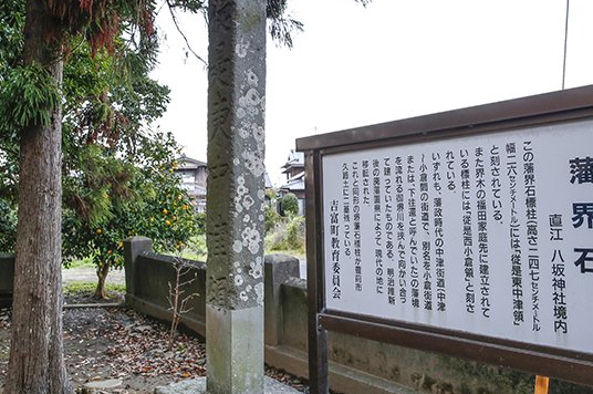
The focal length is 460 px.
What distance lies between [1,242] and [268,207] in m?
14.4

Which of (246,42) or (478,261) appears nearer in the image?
(478,261)

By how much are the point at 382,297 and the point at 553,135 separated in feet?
3.30

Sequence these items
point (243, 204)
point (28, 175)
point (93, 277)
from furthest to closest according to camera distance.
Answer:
point (93, 277) → point (28, 175) → point (243, 204)

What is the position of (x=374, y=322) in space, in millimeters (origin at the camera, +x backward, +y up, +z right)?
(-2264, -594, 364)

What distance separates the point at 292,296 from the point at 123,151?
17.9ft

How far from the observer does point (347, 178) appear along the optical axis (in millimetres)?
2439

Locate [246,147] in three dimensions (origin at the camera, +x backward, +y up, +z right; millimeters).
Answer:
(-2820, 303, -312)

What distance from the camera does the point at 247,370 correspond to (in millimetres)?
2804

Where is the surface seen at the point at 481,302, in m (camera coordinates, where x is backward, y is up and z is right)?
(-1.96, -0.42, 0.74)

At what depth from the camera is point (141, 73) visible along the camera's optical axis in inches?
234

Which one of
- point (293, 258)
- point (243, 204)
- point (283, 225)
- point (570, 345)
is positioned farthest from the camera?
point (283, 225)

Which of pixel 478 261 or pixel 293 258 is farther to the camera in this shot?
pixel 293 258

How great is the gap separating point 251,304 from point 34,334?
2.46 metres

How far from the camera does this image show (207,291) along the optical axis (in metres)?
2.92

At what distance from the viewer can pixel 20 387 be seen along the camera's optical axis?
3941 millimetres

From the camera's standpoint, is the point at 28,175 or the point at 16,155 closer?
the point at 28,175

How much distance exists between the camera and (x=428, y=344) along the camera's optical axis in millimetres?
2071

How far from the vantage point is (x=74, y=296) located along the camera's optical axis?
994cm

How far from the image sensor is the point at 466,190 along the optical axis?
79.7 inches

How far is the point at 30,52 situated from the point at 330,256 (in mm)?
3391

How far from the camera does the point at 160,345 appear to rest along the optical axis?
676cm

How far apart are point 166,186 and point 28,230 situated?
5373mm
